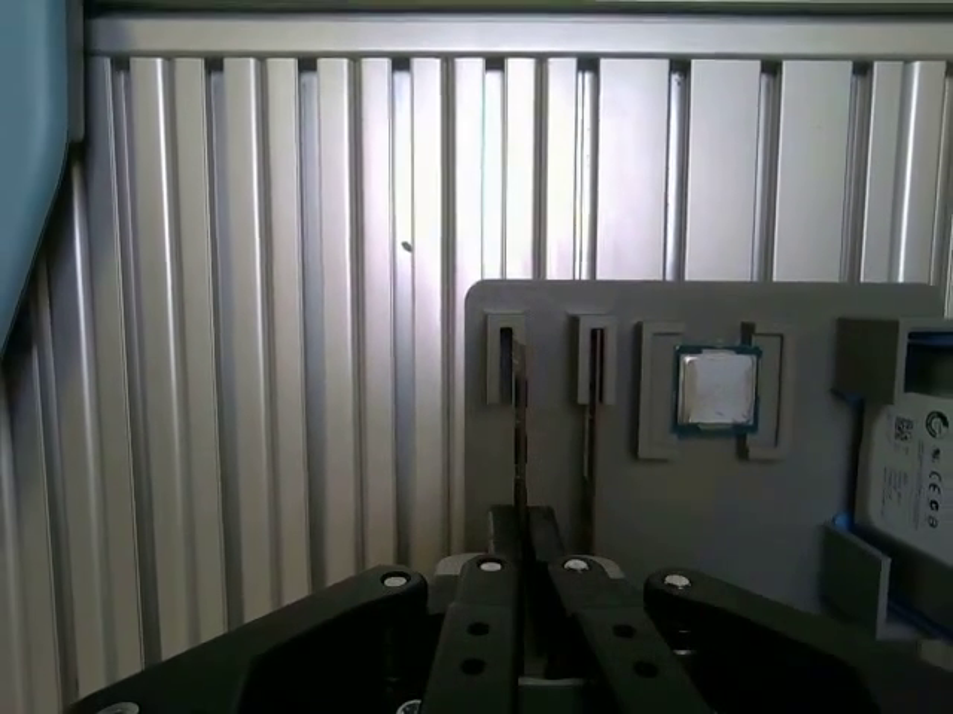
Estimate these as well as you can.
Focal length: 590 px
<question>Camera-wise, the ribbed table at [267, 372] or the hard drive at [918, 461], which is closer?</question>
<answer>Looks like the hard drive.</answer>
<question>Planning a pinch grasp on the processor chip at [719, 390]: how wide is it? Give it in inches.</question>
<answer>Maybe 1.4 in.</answer>
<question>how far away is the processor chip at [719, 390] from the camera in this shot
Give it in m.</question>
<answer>Somewhere near 0.241 m.</answer>
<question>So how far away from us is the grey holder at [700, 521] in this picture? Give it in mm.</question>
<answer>That's 257 mm.</answer>
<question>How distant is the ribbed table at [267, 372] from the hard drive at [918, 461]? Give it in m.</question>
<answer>Just about 0.262 m.</answer>
